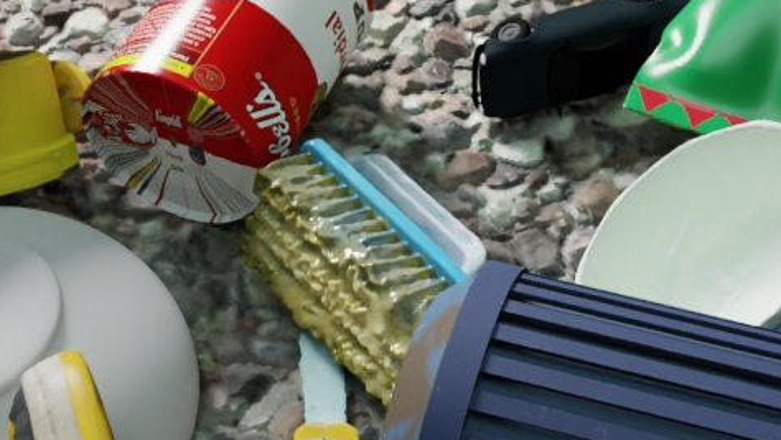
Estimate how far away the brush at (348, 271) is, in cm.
60.9
